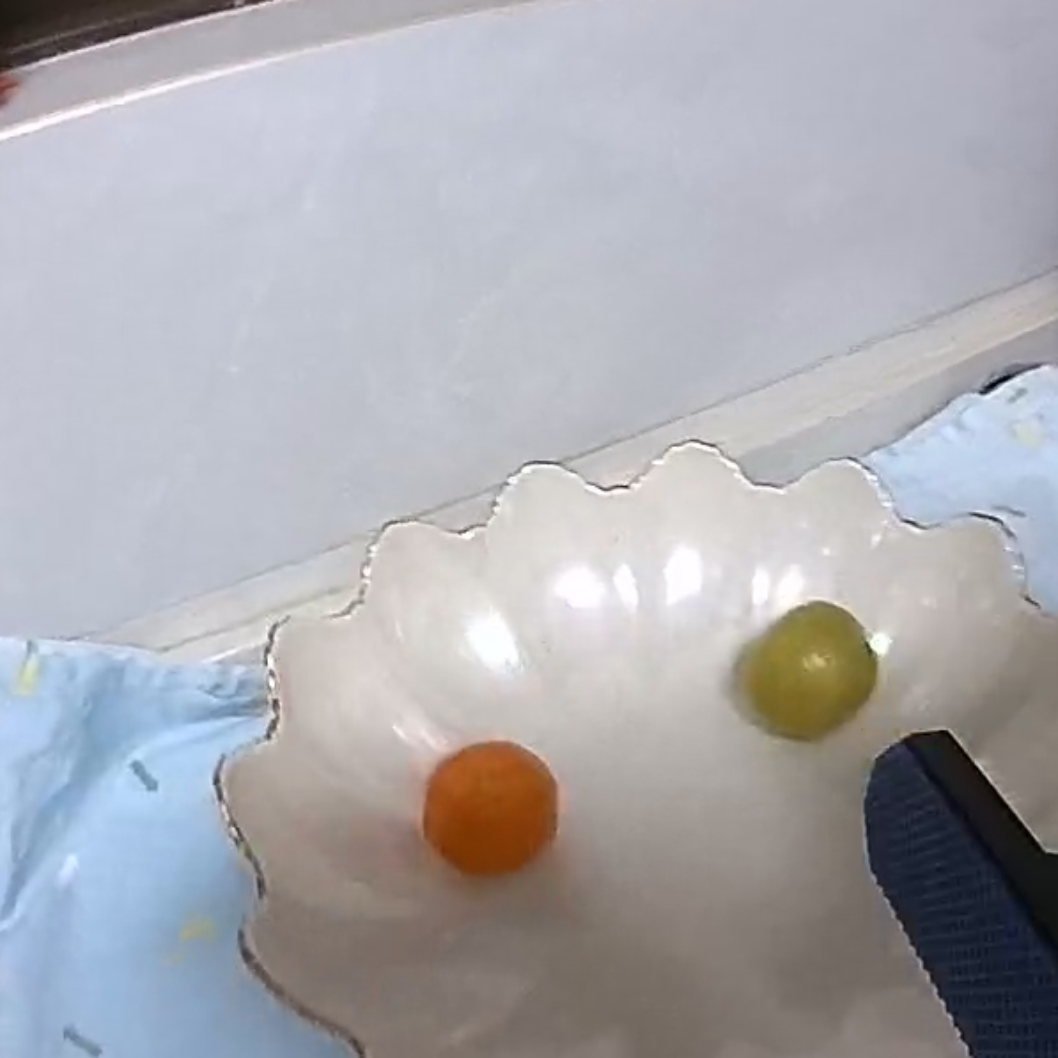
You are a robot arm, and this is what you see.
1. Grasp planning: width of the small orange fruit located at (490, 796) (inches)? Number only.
1.7
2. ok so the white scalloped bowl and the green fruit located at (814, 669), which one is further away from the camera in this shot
green fruit
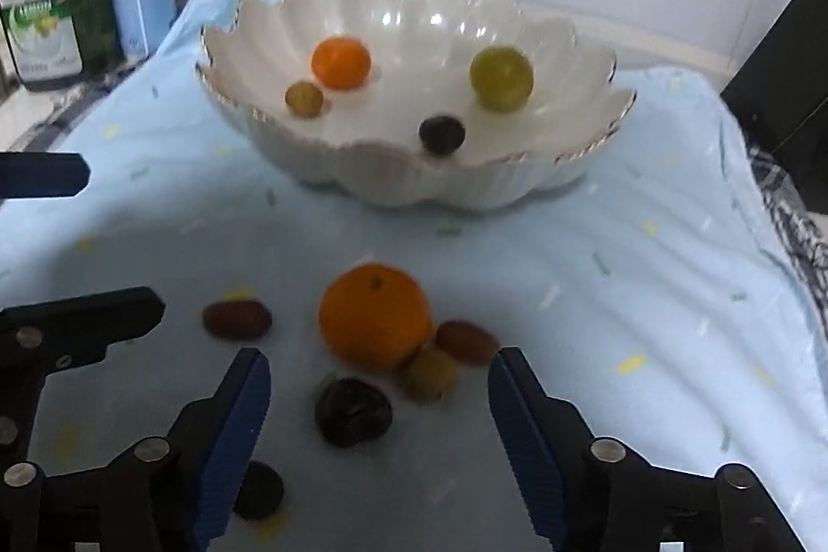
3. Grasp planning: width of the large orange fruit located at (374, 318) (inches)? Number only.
1.7
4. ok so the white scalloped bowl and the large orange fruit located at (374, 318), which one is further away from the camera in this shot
white scalloped bowl
